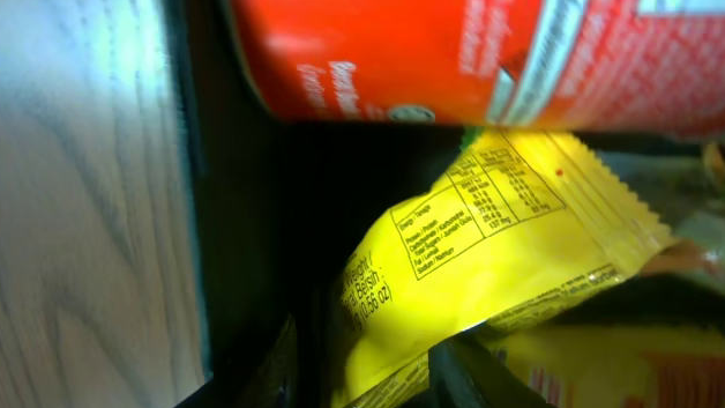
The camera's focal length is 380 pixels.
point (234, 213) camera range ... 0.076 m
point (596, 351) compared to the yellow packet at (488, 240), nearer ... the yellow packet at (488, 240)
lens-to-red can at (454, 54) distance ... 0.064 m
